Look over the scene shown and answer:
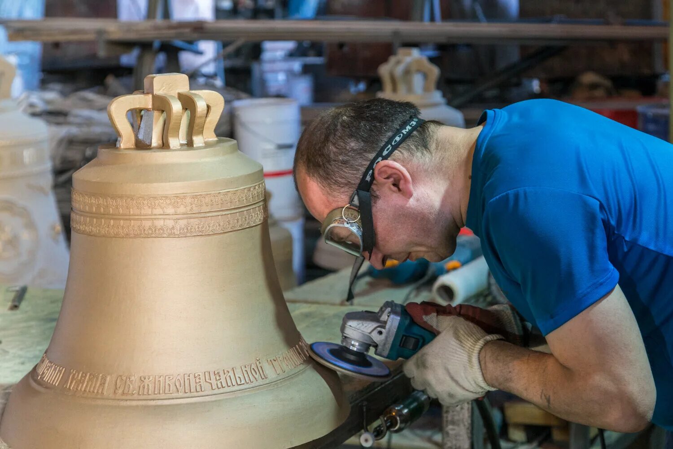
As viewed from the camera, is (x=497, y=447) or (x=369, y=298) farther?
(x=369, y=298)

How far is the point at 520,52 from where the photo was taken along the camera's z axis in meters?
6.44

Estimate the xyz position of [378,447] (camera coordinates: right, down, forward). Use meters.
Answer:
(0.16, 0.83, 2.82)

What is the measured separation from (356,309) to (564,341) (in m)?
0.94

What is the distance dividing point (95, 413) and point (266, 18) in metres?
7.42

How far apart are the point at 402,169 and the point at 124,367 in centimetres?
53

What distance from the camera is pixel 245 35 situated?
4859 mm

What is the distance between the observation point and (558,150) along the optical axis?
1.15 meters

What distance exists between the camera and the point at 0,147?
103 inches

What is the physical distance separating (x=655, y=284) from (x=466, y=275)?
1243mm

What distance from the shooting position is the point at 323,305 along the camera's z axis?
2041 millimetres

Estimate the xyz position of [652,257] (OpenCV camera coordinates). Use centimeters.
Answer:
(51, 5, 123)

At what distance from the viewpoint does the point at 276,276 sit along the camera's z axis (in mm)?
1312

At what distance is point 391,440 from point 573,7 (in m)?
5.02

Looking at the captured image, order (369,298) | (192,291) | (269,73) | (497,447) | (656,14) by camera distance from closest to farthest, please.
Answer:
(192,291)
(497,447)
(369,298)
(656,14)
(269,73)

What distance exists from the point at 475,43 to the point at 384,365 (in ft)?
13.7

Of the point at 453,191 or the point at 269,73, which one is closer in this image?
the point at 453,191

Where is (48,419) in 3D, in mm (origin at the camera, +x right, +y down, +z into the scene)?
(-431, 291, 1135)

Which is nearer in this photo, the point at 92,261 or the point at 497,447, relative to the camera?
the point at 92,261

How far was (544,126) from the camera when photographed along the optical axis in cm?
121

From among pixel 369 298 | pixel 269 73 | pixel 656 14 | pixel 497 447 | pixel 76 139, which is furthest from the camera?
pixel 269 73

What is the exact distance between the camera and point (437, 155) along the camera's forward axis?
4.27 feet

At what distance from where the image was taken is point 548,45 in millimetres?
5570
